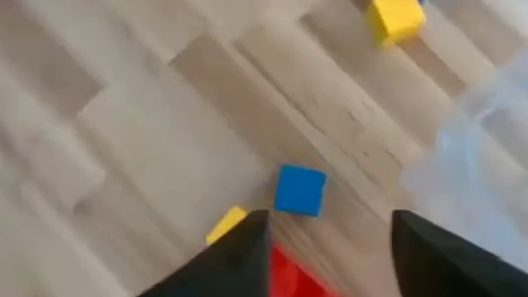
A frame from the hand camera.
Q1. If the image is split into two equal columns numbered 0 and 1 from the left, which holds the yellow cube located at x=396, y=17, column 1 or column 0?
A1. column 1

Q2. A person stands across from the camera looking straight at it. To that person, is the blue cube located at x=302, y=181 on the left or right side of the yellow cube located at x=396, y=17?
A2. right

